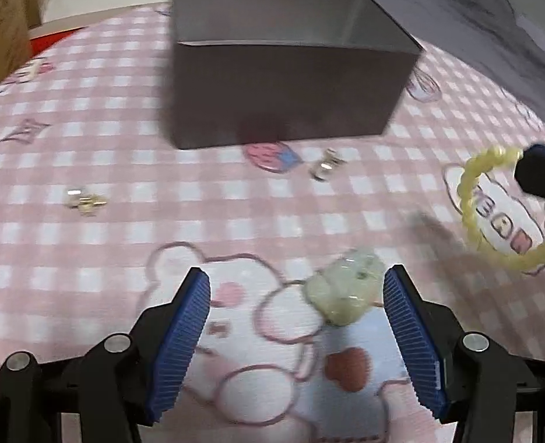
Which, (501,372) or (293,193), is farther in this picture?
(293,193)

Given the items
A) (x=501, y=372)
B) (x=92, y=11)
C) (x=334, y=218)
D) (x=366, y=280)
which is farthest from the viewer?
(x=92, y=11)

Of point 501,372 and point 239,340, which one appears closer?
point 501,372

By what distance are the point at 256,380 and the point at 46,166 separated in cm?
15.5

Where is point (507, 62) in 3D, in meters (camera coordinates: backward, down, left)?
(-0.829, -0.457, -0.697)

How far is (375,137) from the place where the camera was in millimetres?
229

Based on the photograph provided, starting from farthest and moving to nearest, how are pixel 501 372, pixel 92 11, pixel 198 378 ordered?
pixel 92 11 > pixel 198 378 > pixel 501 372

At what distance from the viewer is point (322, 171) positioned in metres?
0.202

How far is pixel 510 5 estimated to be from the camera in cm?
118.8

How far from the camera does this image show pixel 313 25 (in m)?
0.242

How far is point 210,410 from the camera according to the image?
0.408ft

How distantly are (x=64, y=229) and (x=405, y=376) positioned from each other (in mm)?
171

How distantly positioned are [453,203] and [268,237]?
0.397 feet

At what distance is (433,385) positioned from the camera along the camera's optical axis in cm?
7.0

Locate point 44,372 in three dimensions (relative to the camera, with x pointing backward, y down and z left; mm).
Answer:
(-71, 39, 57)

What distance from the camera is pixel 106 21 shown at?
261 mm

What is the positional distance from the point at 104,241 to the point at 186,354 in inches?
3.42

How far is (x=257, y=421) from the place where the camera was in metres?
0.125

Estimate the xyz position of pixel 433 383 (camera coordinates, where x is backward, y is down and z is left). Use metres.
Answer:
(-0.070, 0.038, -0.035)

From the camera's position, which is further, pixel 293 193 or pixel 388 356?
pixel 293 193

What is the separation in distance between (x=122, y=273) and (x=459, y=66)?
0.374m

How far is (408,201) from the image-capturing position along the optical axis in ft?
0.657

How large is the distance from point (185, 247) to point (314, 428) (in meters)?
0.097
